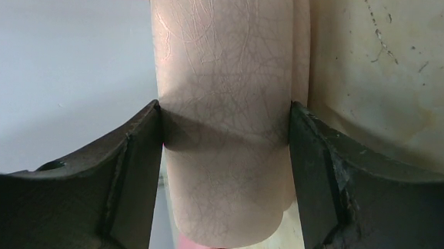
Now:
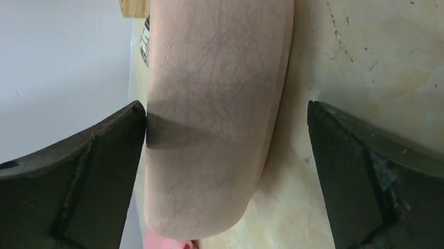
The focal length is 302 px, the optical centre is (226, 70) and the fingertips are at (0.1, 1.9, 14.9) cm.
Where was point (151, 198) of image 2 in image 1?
[177, 200]
